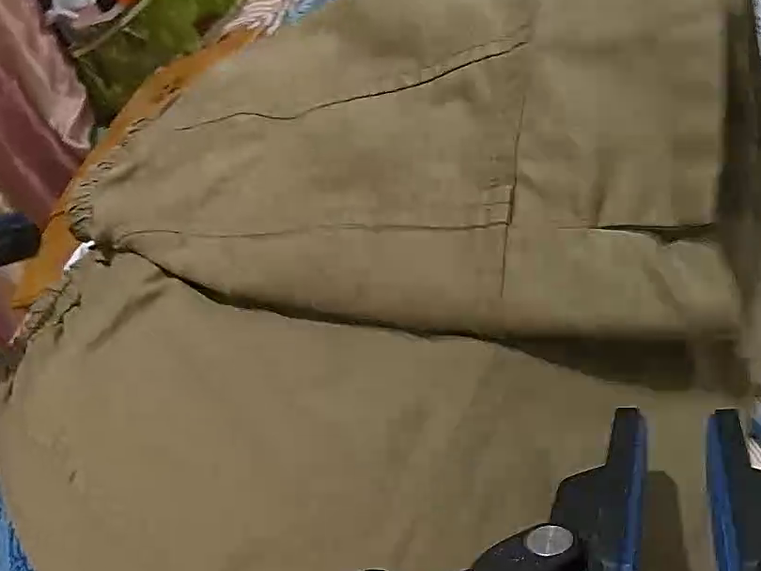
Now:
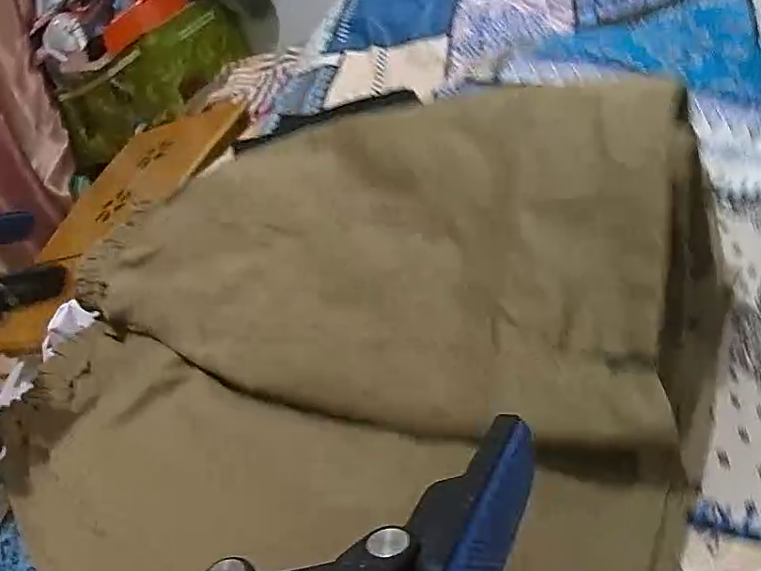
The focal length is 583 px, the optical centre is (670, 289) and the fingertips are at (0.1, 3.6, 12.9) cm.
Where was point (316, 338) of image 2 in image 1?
[307, 230]
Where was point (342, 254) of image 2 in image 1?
[339, 134]
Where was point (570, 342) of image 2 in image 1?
[606, 215]
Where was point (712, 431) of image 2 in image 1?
out of view
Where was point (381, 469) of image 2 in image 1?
[377, 374]
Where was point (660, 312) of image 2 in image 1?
[718, 170]
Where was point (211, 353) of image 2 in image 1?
[192, 261]
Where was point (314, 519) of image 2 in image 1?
[299, 439]
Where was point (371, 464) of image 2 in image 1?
[365, 369]
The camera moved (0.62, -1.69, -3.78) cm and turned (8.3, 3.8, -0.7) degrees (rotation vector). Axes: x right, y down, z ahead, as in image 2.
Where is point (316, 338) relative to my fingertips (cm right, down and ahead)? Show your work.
Same point in image 1: (307, 230)
Lens distortion: large, but it mostly cancels out here
Corrected for the turn = (307, 230) rotated by (-8.3, -3.8, 0.7) degrees = (253, 309)
Shift in x = 253 - 316 = -63 px
Pixels from centre = 253 - 670 = -417 px
Depth = (focal length * move right - pixels from centre * move ahead) / shift = (583 * 0.62 - (-417) * (-3.78)) / (-63) = (361.46 - 1576.26) / (-63) = -1214.8 / (-63) = 19.3 cm
Right of the camera ≈ -13.5 cm
Down from the camera ≈ 1.9 cm
From the fingertips = (right, down, depth) - fingertips = (-13.5, 1.9, 19.3) - (0.1, 3.6, 12.9) = (-13.6, -1.7, 6.4) cm
Between the fingers? no
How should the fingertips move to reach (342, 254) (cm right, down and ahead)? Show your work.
Same point in image 1: (339, 134)
Lens distortion: too large to triangulate
Depth by eye ≈ 22.0 cm
Right of the camera ≈ -14.0 cm
Down from the camera ≈ -1.5 cm
From the fingertips = (right, down, depth) - fingertips = (-14.0, -1.5, 22.0) - (0.1, 3.6, 12.9) = (-14.1, -5.1, 9.1) cm
Between the fingers? no
